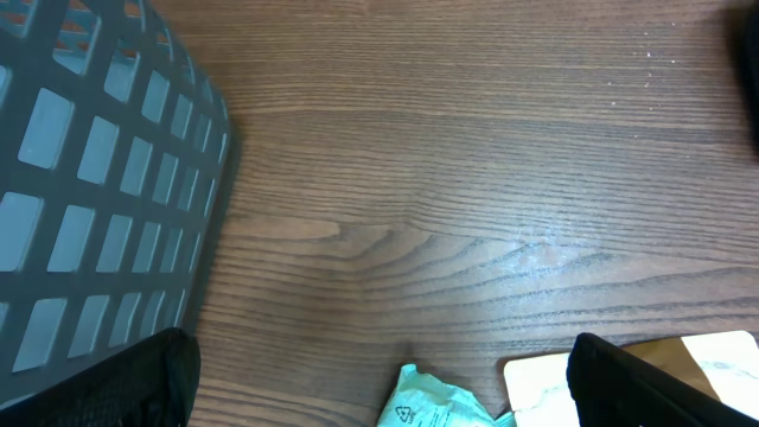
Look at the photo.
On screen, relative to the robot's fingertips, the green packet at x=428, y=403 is lower.
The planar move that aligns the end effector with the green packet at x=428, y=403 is 1.2 inches to the right and 5.3 inches down.
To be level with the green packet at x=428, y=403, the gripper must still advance 3.5 inches.
